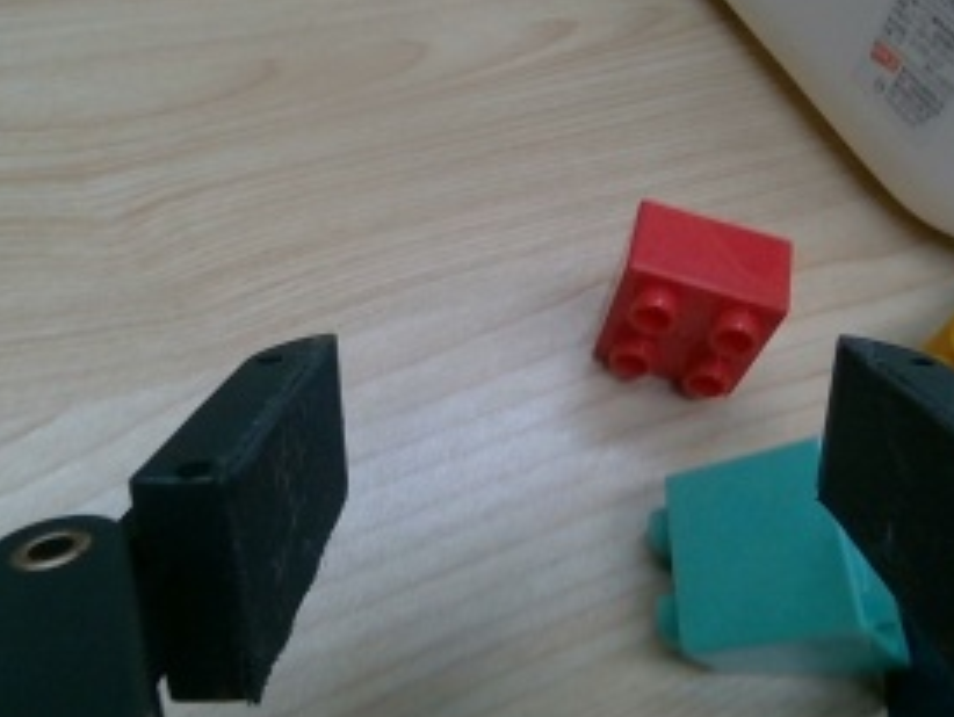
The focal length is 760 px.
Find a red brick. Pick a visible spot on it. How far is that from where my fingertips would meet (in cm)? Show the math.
Where the fingertips would meet: at (581, 388), depth ~ 11.2 cm
Red brick: at (698, 297), depth ~ 14.3 cm
Ahead = object depth - fingertip depth = 14.3 - 11.2 = 3.1 cm
Right of the fingertips ~ 2.5 cm
Down from the fingertips ~ -1.5 cm
Total distance = sqrt(ahead**2 + right**2 + down**2) = sqrt(3.1**2 + 2.5**2 + (-1.5)**2) = 4.3 cm
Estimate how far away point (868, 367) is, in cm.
8.7
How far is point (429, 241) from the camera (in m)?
0.18
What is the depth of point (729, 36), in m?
0.25
